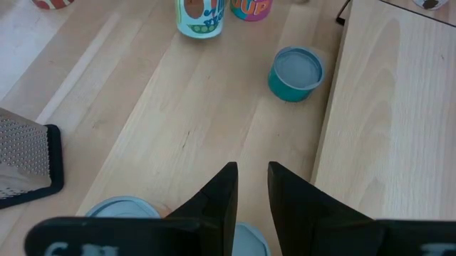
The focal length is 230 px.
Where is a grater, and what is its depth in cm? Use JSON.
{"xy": [21, 163], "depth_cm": 20.1}
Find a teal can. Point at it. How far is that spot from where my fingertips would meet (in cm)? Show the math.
Where the fingertips would meet: pixel (251, 170), depth ≈ 11.0 cm
Teal can: pixel (296, 71), depth ≈ 28.8 cm
Ahead = object depth − fingertip depth = 28.8 − 11.0 = 17.8 cm
Right of the fingertips ≈ 7.2 cm
Down from the fingertips ≈ -9.3 cm
Straight-line distance = √(ahead² + right² + down²) = √(17.8² + 7.2² + (-9.3)²) = 21.3 cm
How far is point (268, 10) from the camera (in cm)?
34.1
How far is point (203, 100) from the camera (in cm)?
29.2
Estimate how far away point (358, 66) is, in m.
0.278
